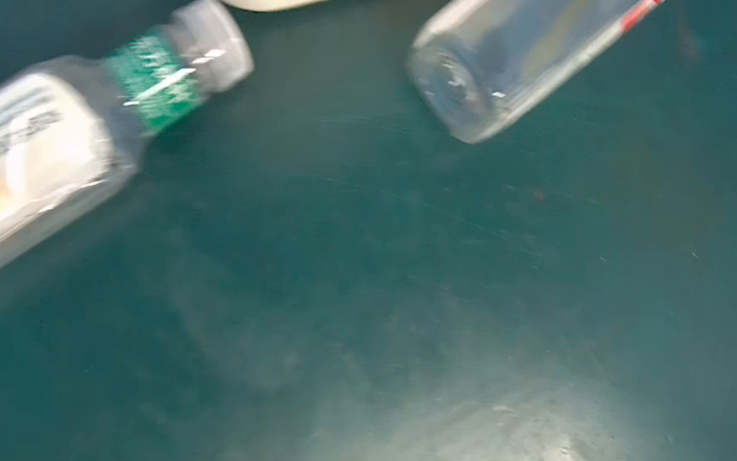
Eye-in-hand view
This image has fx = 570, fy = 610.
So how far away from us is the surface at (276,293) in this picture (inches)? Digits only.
11.9
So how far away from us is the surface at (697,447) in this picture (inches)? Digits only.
13.5
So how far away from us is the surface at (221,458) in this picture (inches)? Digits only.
11.4
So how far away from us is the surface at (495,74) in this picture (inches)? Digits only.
10.7
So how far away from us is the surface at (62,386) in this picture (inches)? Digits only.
10.9
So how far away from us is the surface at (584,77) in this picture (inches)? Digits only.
13.6
